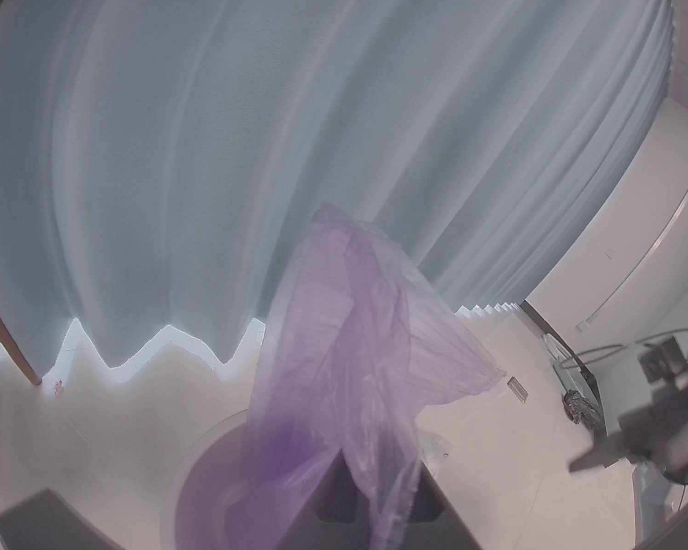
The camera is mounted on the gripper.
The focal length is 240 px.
> camera to pixel (576, 333) distance pls
In cm, please.
Estimated at 144.8 centimeters.
> For this image, determine the depth of pixel (582, 198). In cm, please.
About 92.6 centimeters from the camera.
> What's the distance from my viewpoint to pixel (226, 277)? In cm, please.
Roughly 30.2 centimeters.
